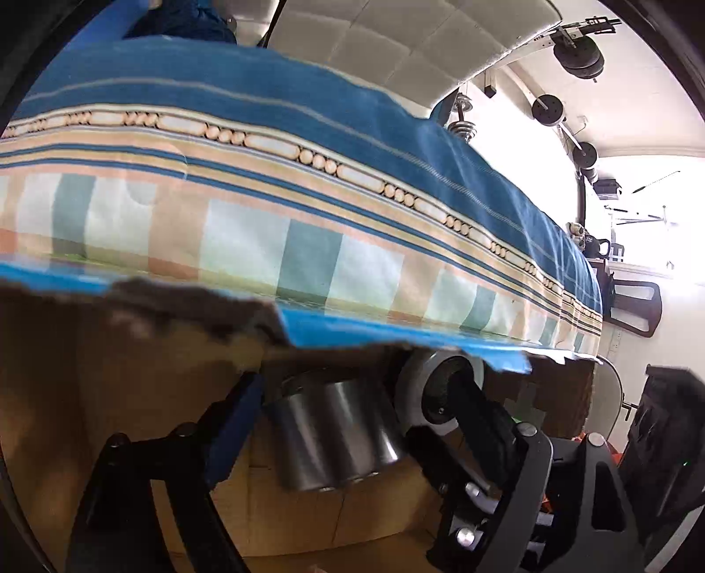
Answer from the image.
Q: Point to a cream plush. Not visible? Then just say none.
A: none
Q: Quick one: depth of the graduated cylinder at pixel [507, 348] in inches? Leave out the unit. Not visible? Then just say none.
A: none
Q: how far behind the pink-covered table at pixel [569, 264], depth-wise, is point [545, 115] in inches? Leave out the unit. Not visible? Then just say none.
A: none
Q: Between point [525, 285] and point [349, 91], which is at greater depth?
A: point [525, 285]
